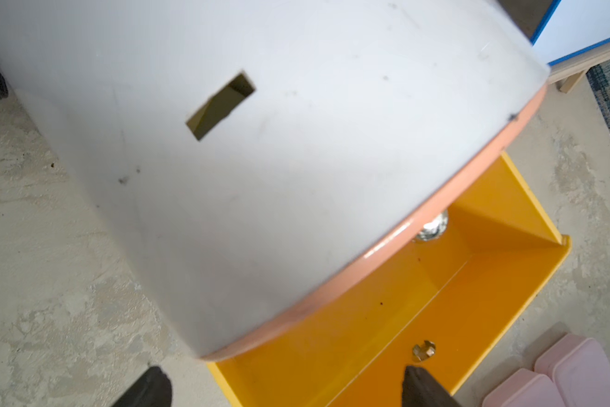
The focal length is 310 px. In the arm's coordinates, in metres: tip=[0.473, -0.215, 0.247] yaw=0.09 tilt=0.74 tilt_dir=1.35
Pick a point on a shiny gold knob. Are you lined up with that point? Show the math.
Shiny gold knob: pixel (422, 352)
Where the gripper would land if lowered vertically: (230, 314)
Gap right in the image ~ 0.122 m
Gap up in the image ~ -0.017 m
Image right, in the arm's axes = (cos(yaw), sin(yaw)) = (cos(0.09), sin(0.09)) = (0.996, 0.090)
Image up, in the arm's axes = (-sin(yaw), cos(yaw)) = (-0.090, 0.996)
Move = gap right * image right + gap up * image up = 0.122 * (0.996, 0.090) + (-0.017) * (-0.090, 0.996) = (0.123, -0.006) m
Goal = tip + move = (0.473, -0.215) + (0.123, -0.006) = (0.596, -0.221) m
Length of the move = sqrt(0.123**2 + (-0.006)**2) = 0.123 m
Lined up (within 0.02 m)? 0.123 >= 0.02, so no
